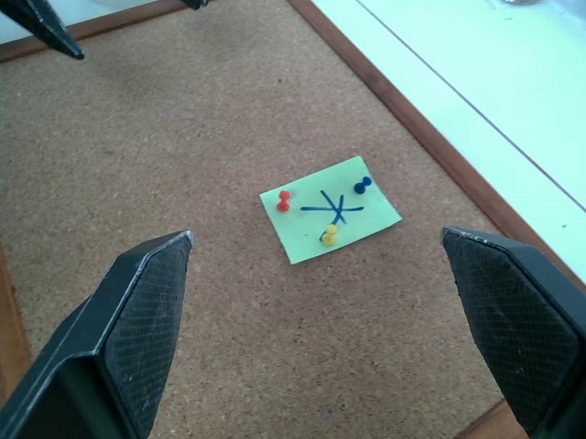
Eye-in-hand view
Question: Grasp planning: width of the green note at column 299, row 228?
1) 13 cm
2) 22 cm
3) 7 cm
Answer: 3)

Question: From where this photo was taken, how far away is the red pushpin at column 284, row 205?
1) 23 cm
2) 49 cm
Answer: 1)

Question: What's the spatial distance between the green note at column 299, row 228 and the red pushpin at column 284, row 205?
1) 7 cm
2) 4 cm
3) 2 cm
Answer: 3)

